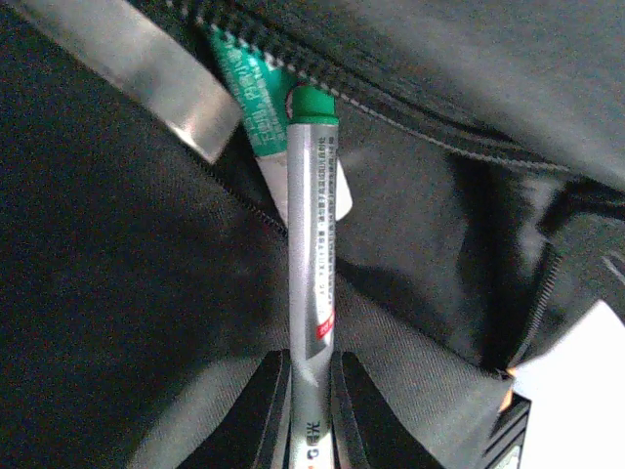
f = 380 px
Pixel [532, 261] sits 0.127 meters from the camera.
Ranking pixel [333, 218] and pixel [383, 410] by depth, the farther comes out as pixel [333, 218].
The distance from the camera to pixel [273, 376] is 0.076 meters.
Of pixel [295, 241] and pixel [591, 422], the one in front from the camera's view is pixel [295, 241].
